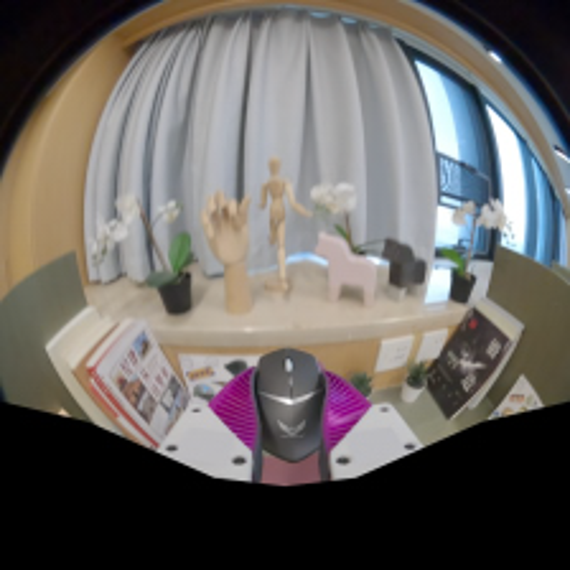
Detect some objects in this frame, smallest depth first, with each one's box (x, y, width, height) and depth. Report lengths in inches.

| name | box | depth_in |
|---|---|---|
| book | [87, 318, 104, 130] | 11.7 |
| wooden hand model | [201, 191, 51, 122] | 15.8 |
| white potted orchid | [92, 193, 101, 120] | 16.2 |
| small potted plant | [145, 232, 48, 81] | 16.8 |
| small potted plant | [349, 372, 23, 25] | 16.8 |
| small potted plant | [402, 361, 26, 41] | 17.1 |
| book | [178, 354, 82, 53] | 17.2 |
| black horse figurine | [382, 239, 43, 51] | 18.2 |
| pink horse figurine | [316, 232, 61, 73] | 18.5 |
| wooden mannequin figure | [260, 158, 53, 135] | 19.0 |
| white potted orchid | [310, 183, 64, 71] | 19.2 |

